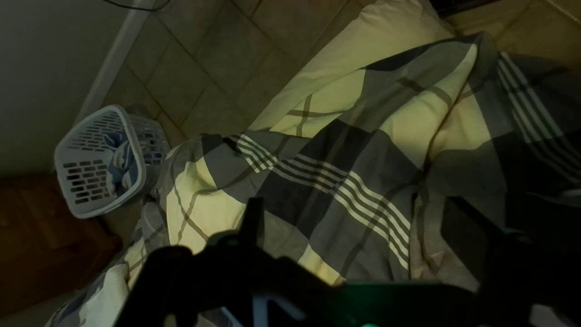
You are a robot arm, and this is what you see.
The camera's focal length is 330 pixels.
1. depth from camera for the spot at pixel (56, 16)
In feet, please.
4.5
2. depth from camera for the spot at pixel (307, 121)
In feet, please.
1.8
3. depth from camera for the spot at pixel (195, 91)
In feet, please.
5.2
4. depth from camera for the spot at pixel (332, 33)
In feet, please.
4.1
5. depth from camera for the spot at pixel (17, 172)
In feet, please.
5.9
